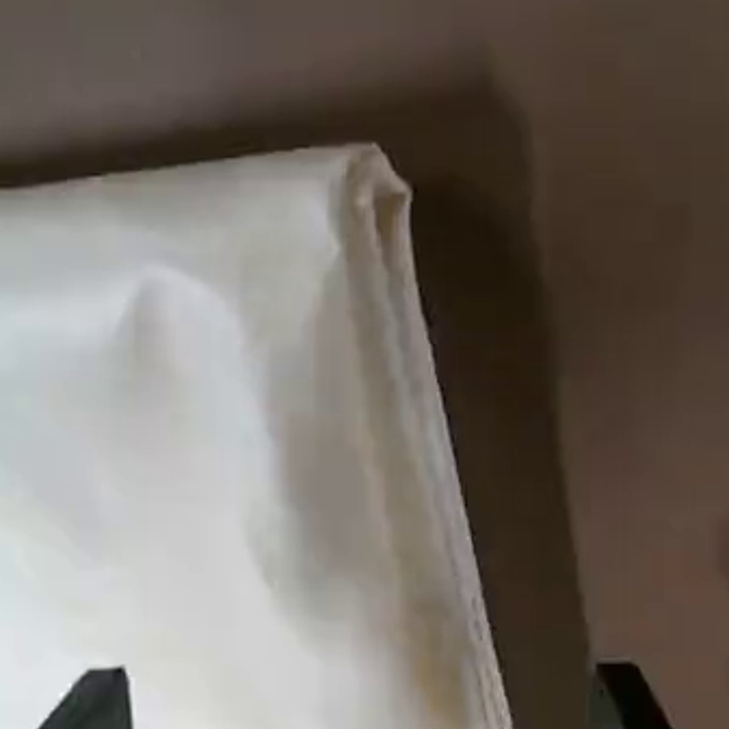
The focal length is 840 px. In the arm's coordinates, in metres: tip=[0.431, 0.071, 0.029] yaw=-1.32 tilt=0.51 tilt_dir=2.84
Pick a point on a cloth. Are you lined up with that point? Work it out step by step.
Cloth: pixel (59, 431)
Where the gripper would land: (389, 629)
Error right in the image ~ -0.073 m
Error up in the image ~ 0.030 m
Image right, in the arm's axes = (cos(yaw), sin(yaw)) = (cos(-1.32), sin(-1.32)) = (0.248, -0.969)
Image up, in the arm's axes = (-sin(yaw), cos(yaw)) = (0.969, 0.248)
Move = error right * image right + error up * image up = -0.073 * (0.248, -0.969) + 0.030 * (0.969, 0.248) = (0.011, 0.078) m
New position = tip + move = (0.431, 0.071) + (0.011, 0.078) = (0.442, 0.149) m
Length of the move = sqrt(0.011**2 + 0.078**2) = 0.079 m
Lined up (within 0.02 m)? 0.079 >= 0.02, so no
